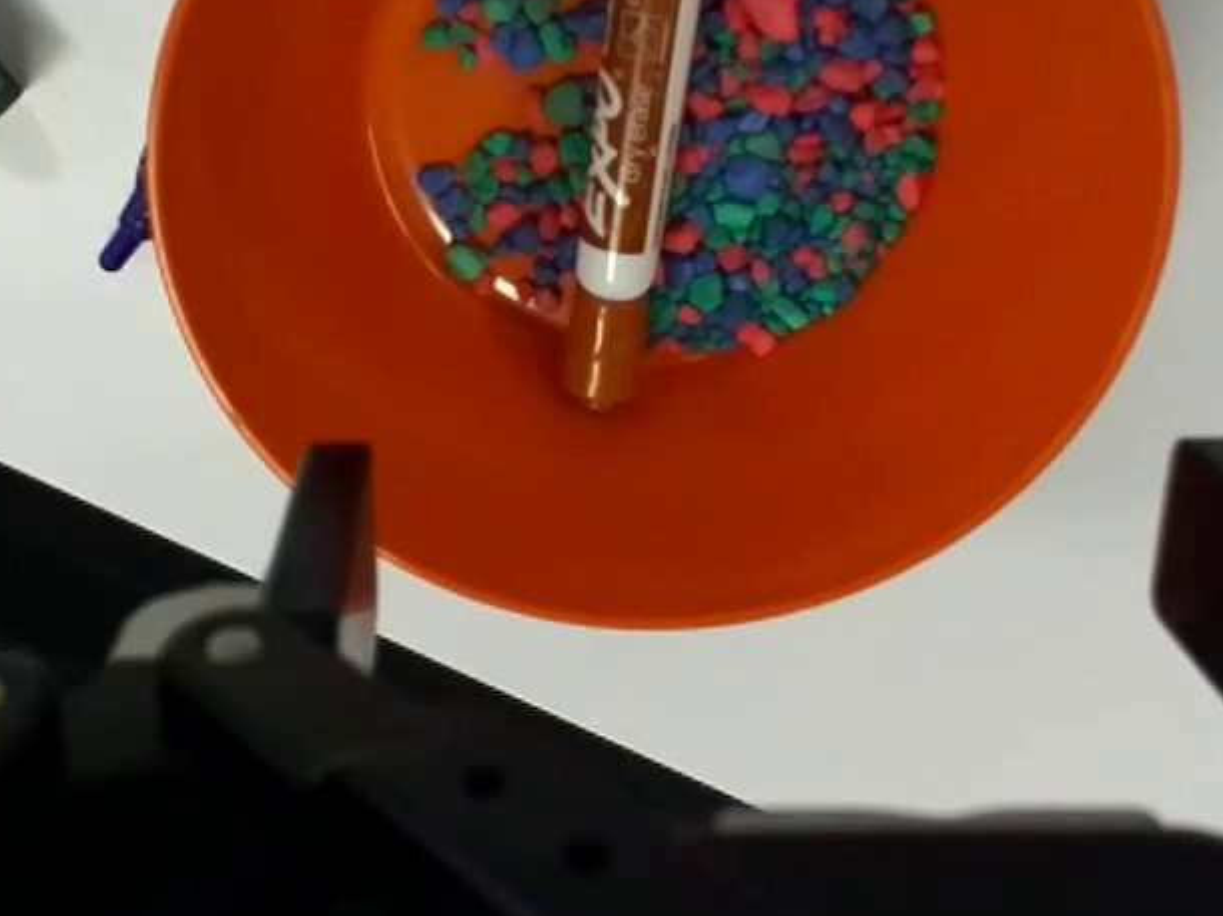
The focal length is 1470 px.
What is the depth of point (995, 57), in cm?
27.8
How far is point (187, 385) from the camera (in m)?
0.354
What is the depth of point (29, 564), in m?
1.281
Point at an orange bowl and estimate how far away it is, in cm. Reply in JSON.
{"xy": [706, 508], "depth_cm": 30.9}
